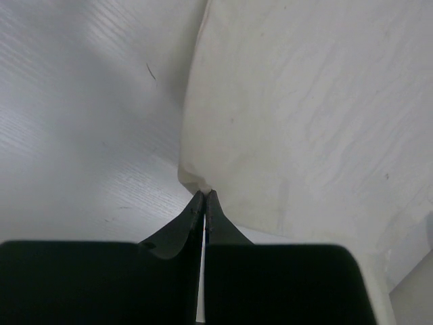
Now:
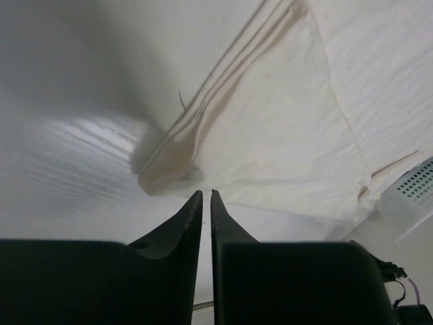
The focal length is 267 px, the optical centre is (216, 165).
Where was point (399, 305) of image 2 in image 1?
out of view
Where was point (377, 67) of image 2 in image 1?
[327, 51]
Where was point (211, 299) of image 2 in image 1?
on the gripper
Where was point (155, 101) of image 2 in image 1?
[131, 73]
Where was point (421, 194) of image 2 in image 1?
out of view
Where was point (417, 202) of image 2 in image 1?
out of view
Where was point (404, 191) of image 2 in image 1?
out of view
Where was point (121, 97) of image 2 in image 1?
[106, 68]
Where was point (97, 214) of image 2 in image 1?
[101, 170]
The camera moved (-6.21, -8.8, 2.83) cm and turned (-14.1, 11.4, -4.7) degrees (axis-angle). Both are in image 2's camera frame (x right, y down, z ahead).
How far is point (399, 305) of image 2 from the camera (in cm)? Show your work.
In image 1: out of view, so can't triangulate
Depth ≈ 63.1 cm
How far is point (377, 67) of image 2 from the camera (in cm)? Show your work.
In image 1: (327, 51)
Lens distortion: small
With the camera's turn undone = (327, 51) rotated by (14.1, -11.4, 4.7) degrees = (292, -17)
Parallax in x = 292 − 377 = -85 px
Pixels from centre = 292 − 216 = 76 px
Depth = (focal length × move right − pixels from centre × move ahead) / parallax = (267 × (-6.21) − 76 × 2.83) / (-85) = (-1658.07 − 215.08) / (-85) = -1873.15 / (-85) = 22.0 cm
